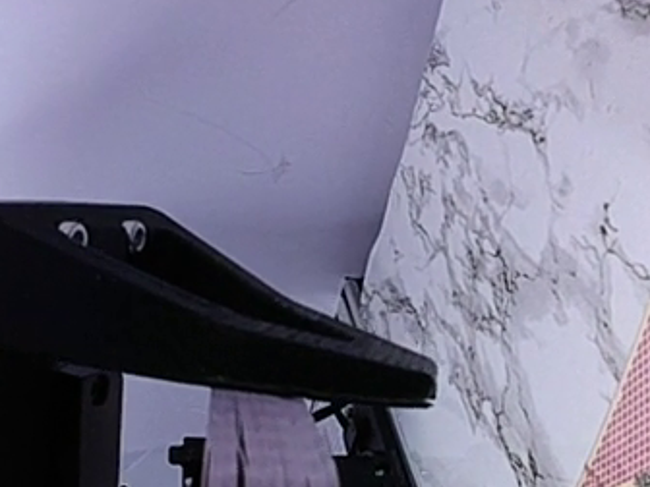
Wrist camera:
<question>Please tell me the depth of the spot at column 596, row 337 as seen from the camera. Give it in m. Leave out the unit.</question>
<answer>0.258</answer>
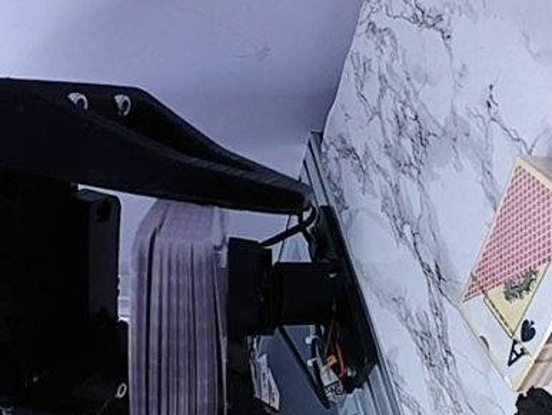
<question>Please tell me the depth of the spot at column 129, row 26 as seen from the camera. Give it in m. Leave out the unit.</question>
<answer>0.499</answer>
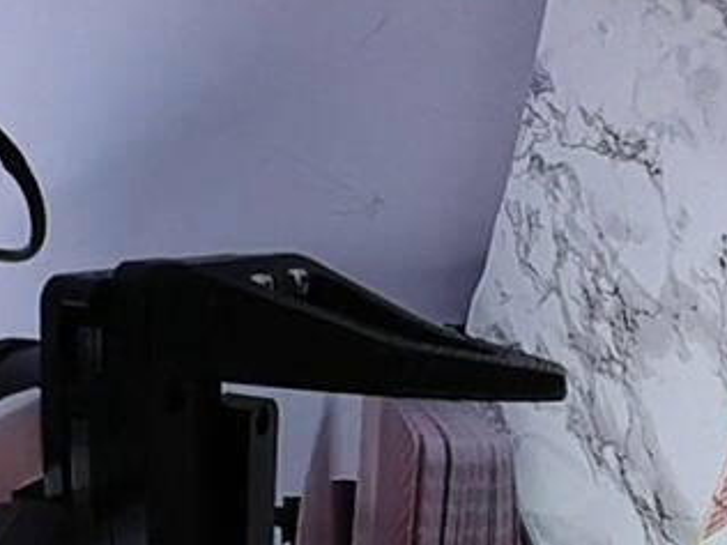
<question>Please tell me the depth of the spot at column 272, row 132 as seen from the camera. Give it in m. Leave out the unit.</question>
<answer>0.565</answer>
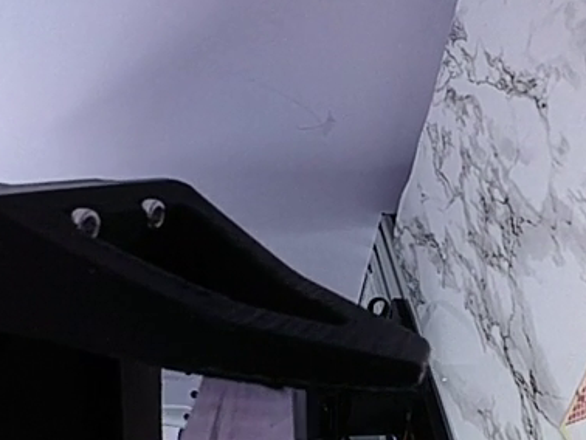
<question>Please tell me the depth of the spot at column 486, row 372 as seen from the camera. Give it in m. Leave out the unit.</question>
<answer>0.319</answer>
